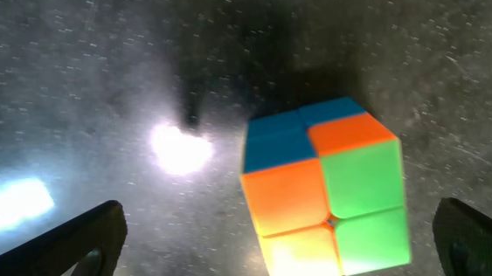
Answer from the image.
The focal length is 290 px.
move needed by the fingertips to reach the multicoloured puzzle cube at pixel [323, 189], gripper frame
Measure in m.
Right 0.019 m, then up 0.014 m, then forward 0.001 m.
